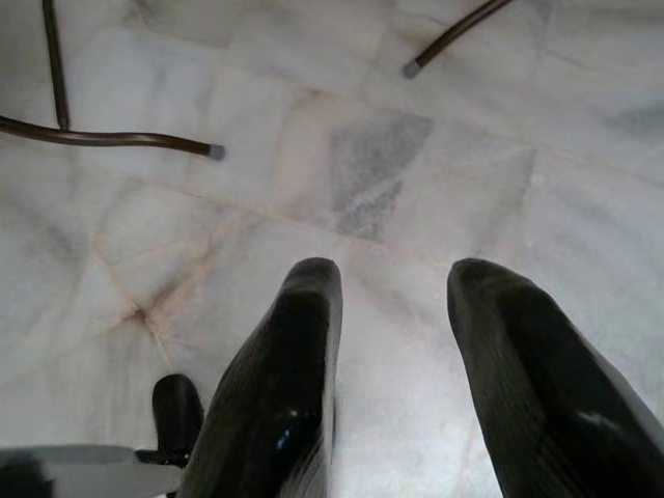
Operator: Can you tell if the point at <70, 101> is closer to the camera than the point at <404, 355>? True or false?
Robot: False
Operator: Can you tell if the point at <50, 312> is closer to the camera than the point at <237, 110>? True or false?
Robot: True
Operator: I'd like the distance from the camera to the point at <185, 407>.
Robot: Its depth is about 61.7 cm.
Operator: How far into the scene is the point at <352, 282>, counting from the camera?
Robot: That's 67.6 cm.
Operator: Is the point at <221, 261> more than 100 cm from where the picture was taken? True or false?
Robot: False
Operator: How distant is the point at <70, 101> from the point at <221, 261>?
Robot: About 49.1 cm, straight-line.
